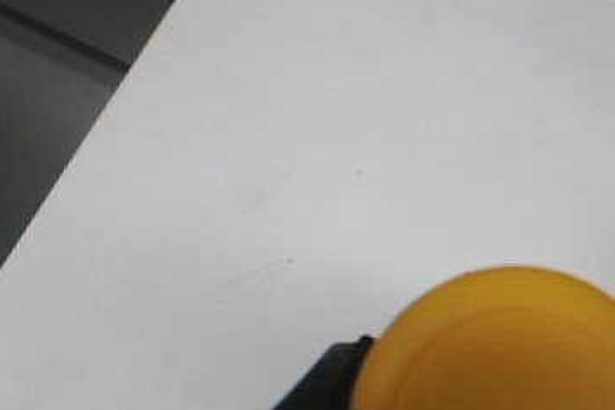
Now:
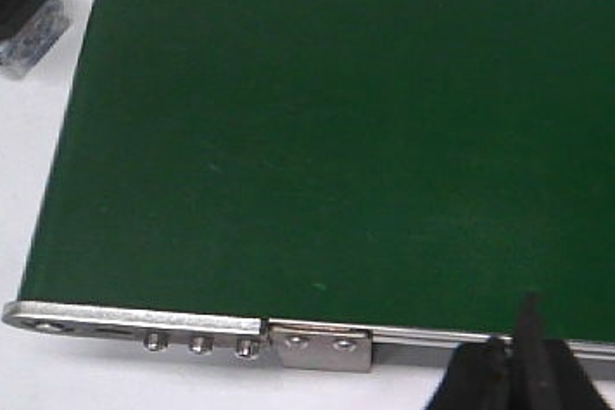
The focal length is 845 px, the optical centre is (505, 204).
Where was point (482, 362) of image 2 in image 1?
on the gripper
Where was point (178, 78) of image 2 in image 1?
out of view
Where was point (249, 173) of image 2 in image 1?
out of view
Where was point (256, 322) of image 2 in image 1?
out of view
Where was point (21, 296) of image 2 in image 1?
out of view
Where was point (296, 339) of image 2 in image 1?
out of view
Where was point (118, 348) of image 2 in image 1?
out of view
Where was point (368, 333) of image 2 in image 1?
out of view
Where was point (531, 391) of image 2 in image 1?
on the gripper
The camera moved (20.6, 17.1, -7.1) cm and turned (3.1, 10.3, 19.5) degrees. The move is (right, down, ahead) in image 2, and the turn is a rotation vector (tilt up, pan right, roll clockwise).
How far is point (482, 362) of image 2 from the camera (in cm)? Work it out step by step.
In image 1: it moves with the camera, so can't triangulate
Estimated depth ≈ 10.9 cm
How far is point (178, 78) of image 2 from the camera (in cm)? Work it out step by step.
In image 1: out of view, so can't triangulate
Estimated depth ≈ 30.1 cm
